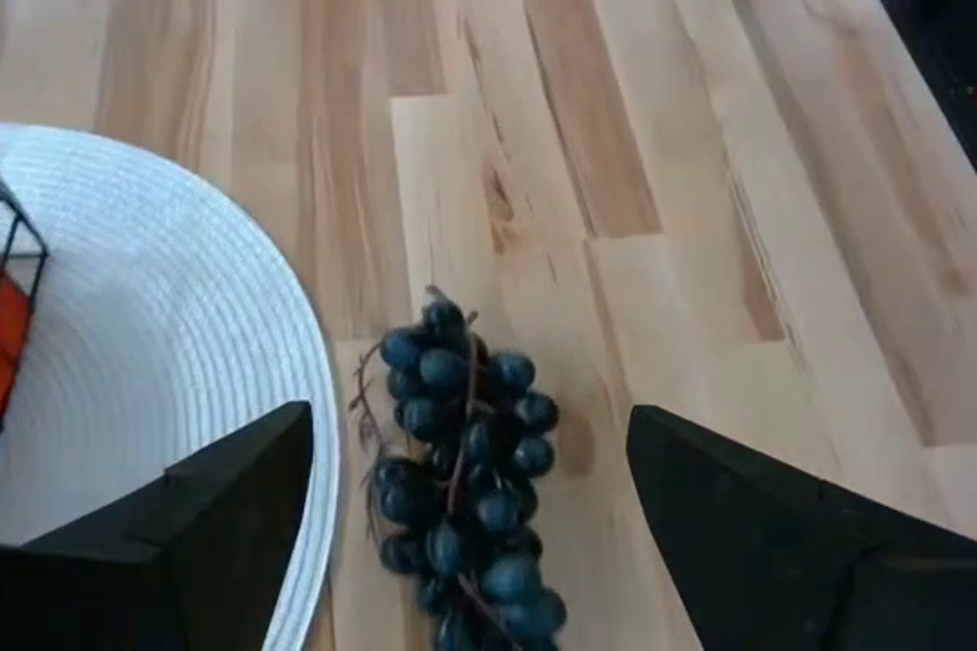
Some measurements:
**Question:** Does pointing the jaws straight at the grapes at [462, 480] require an upward or a downward shift in the gripper camera image?
**Answer:** Down.

**Question:** Does the TCP fall short of the grapes at [462, 480] after 20 centimetres along its heading? Reply YES or NO.
**Answer:** NO.

